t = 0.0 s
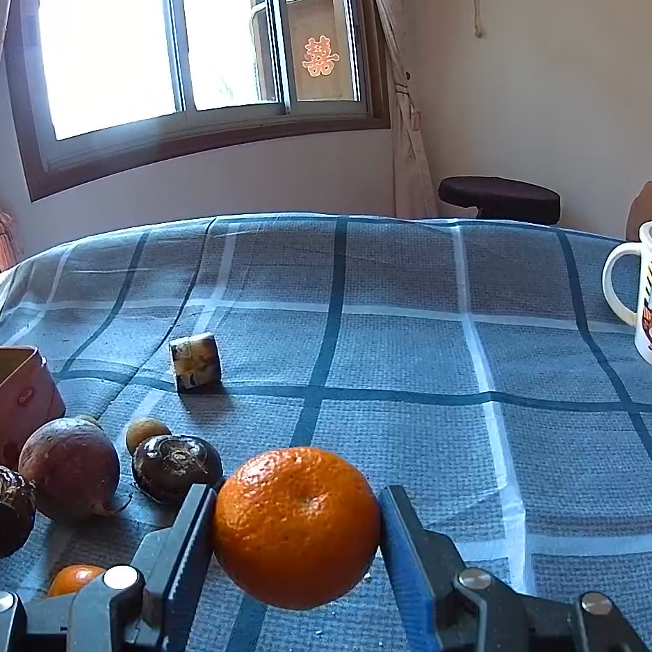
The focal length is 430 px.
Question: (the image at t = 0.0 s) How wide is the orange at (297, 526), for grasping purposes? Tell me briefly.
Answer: It measures about 4.3 cm.

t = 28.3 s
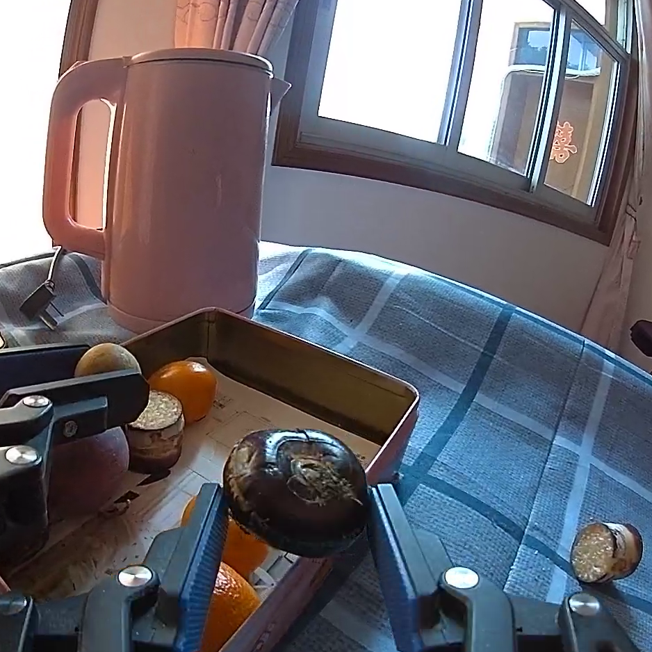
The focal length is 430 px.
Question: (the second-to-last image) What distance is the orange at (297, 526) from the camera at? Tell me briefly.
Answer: It's about 9.8 cm away.

